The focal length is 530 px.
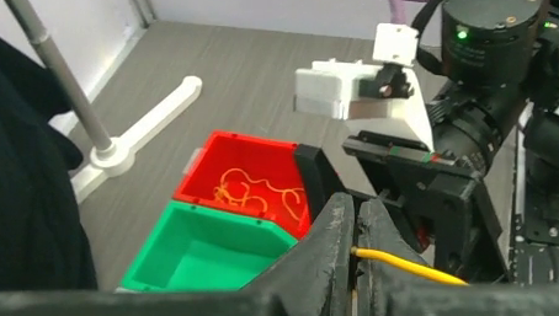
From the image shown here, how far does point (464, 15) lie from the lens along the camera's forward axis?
0.922ft

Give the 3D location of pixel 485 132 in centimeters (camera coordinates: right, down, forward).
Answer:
(13.1, -1.6, 32.2)

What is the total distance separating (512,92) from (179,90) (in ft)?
2.199

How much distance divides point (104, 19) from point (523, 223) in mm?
797

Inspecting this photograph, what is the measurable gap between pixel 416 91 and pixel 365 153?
0.175ft

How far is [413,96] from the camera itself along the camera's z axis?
0.915 feet

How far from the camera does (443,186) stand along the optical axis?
26.4 centimetres

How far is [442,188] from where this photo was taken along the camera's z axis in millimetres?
264

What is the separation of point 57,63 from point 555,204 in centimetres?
65.3

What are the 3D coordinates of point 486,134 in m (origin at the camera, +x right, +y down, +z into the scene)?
(0.132, -0.015, 0.323)

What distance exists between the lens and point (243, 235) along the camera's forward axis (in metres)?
0.677

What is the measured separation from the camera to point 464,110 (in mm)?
326

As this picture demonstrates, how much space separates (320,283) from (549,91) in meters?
0.333

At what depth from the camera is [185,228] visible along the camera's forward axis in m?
0.714

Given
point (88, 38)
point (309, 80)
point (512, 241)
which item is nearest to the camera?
point (309, 80)

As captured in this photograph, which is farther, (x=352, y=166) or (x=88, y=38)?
(x=88, y=38)

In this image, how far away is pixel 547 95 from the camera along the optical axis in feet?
1.166

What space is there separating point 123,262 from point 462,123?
0.552 m

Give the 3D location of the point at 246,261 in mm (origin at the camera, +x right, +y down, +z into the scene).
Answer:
(-39, 133, 706)

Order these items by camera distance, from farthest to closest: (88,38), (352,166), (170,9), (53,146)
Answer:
(170,9)
(88,38)
(352,166)
(53,146)

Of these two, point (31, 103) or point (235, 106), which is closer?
point (31, 103)

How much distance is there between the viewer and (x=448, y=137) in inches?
12.54
